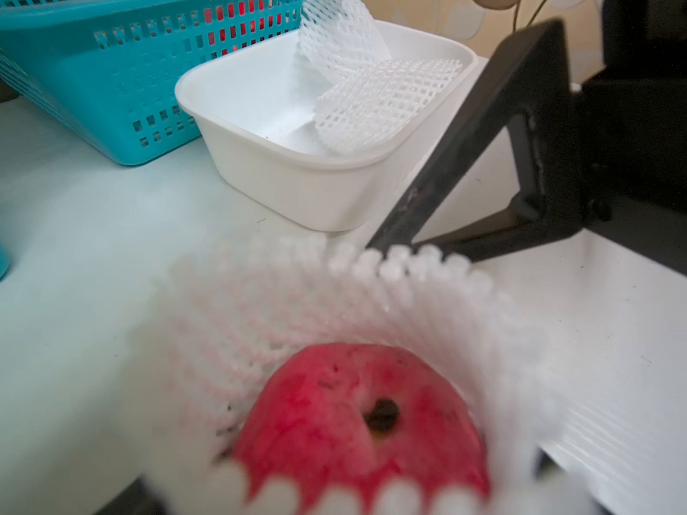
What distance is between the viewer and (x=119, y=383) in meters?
0.144

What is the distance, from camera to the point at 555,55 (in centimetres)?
8.7

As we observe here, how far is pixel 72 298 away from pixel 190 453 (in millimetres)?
150

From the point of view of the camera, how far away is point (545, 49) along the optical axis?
0.086m

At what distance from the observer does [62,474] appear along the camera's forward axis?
12.2cm

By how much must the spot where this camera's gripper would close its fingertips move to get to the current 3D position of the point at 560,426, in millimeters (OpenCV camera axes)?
(101, 27, 40)

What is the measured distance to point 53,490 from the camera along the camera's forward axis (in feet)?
0.391

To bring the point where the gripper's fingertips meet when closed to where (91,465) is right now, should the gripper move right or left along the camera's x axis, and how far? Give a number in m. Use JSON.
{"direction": "left", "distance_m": 0.109}

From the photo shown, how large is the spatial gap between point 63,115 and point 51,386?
0.592ft

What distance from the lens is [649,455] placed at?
129 mm

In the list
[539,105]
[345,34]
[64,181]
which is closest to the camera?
[539,105]

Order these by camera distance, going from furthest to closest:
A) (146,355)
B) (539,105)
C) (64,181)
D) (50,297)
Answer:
1. (64,181)
2. (50,297)
3. (146,355)
4. (539,105)

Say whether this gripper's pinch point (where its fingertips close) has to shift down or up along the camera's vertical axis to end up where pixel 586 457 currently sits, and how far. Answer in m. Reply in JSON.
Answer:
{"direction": "down", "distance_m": 0.037}

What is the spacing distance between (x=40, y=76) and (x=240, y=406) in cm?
20.8

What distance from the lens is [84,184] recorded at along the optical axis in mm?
228

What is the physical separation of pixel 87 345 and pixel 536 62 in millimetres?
226

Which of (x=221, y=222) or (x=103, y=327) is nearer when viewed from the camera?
(x=103, y=327)

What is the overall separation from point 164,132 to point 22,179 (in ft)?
0.348

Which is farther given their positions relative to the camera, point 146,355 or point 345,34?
point 345,34

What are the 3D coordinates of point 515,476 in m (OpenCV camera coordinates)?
(0.041, 0.049, 0.067)

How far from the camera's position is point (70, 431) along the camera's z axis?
0.131 meters

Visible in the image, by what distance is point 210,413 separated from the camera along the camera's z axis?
0.345ft

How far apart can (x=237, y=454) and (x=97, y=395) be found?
10.7 centimetres

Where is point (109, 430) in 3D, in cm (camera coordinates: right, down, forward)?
(-10.3, 7.1, 13.2)

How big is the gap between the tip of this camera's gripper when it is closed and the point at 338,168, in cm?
10.9

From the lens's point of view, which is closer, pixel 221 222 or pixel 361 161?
pixel 361 161

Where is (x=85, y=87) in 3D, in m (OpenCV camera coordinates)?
(-0.157, -0.097, 0.183)
